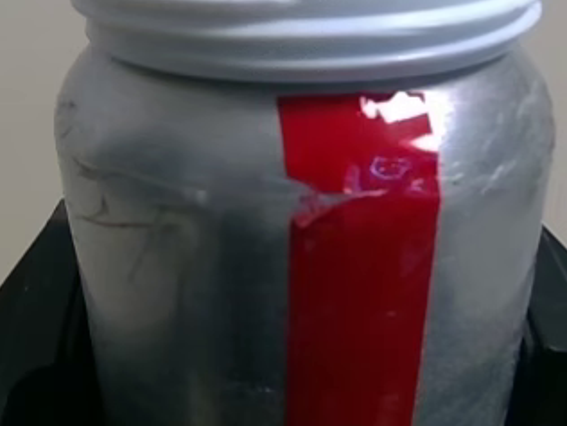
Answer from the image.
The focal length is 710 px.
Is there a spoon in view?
No, there is no spoon in view.
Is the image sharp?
Not very, slightly soft
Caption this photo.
Close-up of a silver container with a red stripe
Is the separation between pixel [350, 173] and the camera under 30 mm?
nope
